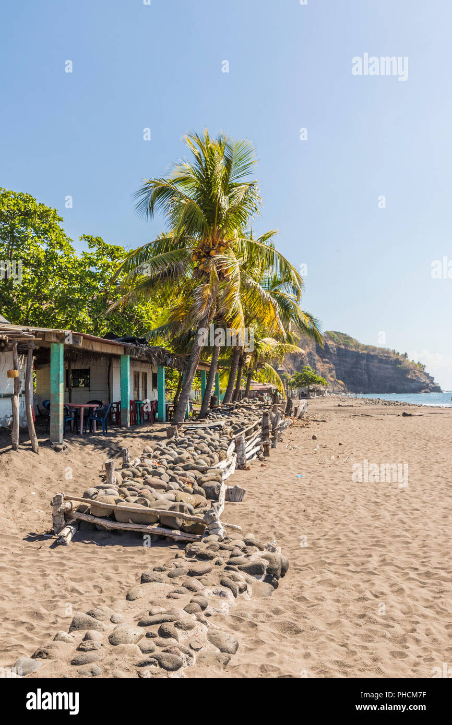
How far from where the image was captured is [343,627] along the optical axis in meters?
3.48

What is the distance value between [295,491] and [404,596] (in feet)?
14.5

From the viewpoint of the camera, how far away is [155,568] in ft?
15.1

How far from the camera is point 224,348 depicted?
2091cm

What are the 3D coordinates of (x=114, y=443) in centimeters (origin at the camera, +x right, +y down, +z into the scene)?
(-281, 203, 1026)

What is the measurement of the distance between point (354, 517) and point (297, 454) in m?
6.63

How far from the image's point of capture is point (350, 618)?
3.63m

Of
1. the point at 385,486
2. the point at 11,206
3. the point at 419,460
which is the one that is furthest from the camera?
the point at 11,206

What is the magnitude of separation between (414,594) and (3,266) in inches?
691

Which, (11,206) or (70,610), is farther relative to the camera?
(11,206)

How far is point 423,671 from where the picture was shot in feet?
9.48

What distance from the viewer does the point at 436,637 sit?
332 cm

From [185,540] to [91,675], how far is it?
2882 millimetres

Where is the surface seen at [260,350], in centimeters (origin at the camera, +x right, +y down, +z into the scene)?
(181, -65, 2150)

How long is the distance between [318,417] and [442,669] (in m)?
28.3

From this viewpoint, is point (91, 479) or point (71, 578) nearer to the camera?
point (71, 578)

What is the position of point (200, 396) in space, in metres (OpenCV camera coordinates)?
(-2.02, 2.73, 32.47)

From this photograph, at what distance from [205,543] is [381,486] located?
516 cm

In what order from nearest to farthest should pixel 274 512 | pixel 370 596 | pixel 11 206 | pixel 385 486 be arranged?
pixel 370 596
pixel 274 512
pixel 385 486
pixel 11 206

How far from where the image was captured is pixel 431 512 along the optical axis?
6891 mm

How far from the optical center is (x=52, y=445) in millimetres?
8945

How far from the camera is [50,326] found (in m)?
17.5

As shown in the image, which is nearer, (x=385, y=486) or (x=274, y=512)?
(x=274, y=512)
